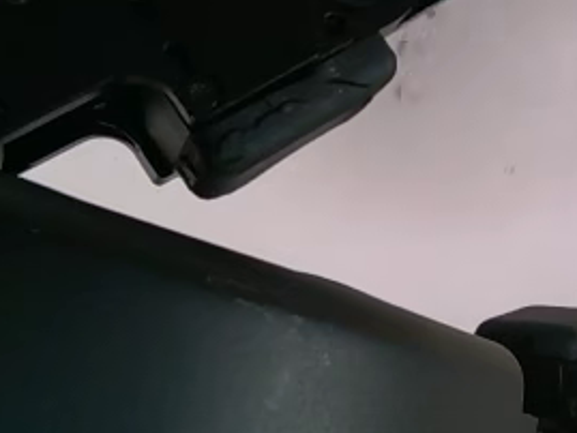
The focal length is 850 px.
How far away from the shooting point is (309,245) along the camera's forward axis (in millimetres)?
404

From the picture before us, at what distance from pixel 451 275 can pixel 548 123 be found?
0.12 metres

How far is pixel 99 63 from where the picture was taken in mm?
81

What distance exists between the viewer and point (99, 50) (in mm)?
81

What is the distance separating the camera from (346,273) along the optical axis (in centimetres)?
42.7

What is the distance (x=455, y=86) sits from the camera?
0.31 m

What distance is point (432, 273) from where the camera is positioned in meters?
0.43

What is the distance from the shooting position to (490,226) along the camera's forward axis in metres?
0.39

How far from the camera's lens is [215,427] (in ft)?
0.22

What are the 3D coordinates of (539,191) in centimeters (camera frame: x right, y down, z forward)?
(11.3, -1.1, 37.2)

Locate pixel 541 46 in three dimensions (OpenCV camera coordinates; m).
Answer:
(0.092, -0.062, 0.295)

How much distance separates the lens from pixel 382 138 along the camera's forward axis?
0.34 m

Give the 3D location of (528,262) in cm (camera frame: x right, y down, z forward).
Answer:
(12.2, 2.4, 42.1)
